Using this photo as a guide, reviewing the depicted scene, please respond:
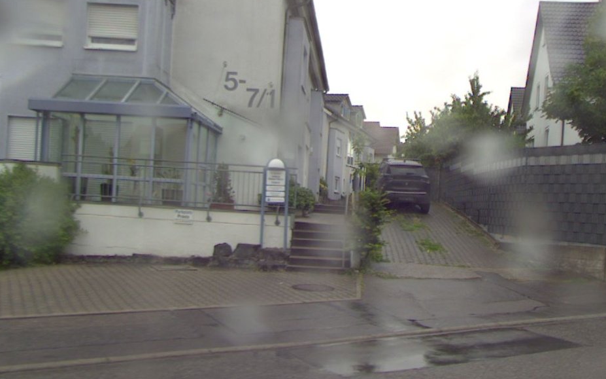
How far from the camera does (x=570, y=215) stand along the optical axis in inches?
534

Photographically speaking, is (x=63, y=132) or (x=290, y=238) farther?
(x=63, y=132)

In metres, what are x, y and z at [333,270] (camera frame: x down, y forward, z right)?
(1.52, 12.44, 0.59)

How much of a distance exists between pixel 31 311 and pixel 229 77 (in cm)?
1086

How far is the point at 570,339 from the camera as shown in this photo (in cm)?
765

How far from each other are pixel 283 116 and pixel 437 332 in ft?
38.0

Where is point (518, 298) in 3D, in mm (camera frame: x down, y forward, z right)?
(1701, 10206, 3490)

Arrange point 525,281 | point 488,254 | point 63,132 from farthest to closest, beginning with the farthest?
point 63,132 > point 488,254 > point 525,281

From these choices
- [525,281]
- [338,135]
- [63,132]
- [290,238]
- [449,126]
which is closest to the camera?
[525,281]

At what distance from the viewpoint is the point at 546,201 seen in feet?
46.6

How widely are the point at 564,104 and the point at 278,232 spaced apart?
7.02 meters

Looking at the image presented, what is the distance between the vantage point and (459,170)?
2167 cm

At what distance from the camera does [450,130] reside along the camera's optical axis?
25.0 metres

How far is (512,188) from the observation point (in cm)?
1534

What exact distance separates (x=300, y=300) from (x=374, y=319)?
12.2ft

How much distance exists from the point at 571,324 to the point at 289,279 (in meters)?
4.68

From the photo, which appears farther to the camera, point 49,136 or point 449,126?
point 449,126

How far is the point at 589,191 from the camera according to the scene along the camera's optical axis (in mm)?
13177

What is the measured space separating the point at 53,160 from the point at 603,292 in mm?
11537

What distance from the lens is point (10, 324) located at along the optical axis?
24.1 feet

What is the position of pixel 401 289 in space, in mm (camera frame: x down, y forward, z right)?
(1624, 10747, 1660)

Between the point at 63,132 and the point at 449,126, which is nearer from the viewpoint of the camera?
the point at 63,132

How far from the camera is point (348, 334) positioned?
12.7 m
